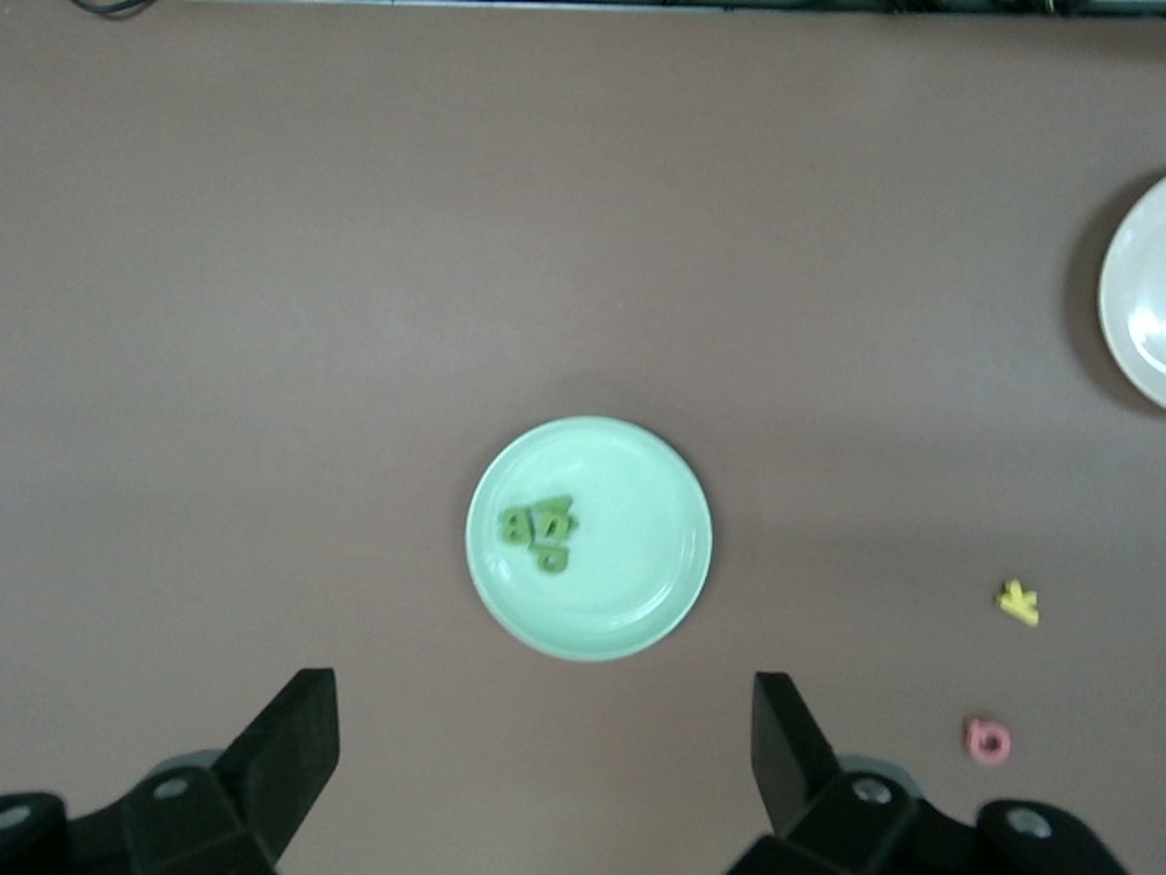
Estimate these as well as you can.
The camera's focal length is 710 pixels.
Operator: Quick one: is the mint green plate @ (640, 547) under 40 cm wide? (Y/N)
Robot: Y
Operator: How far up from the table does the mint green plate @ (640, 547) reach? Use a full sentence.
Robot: As it sits, the mint green plate @ (640, 547) is 2 cm tall.
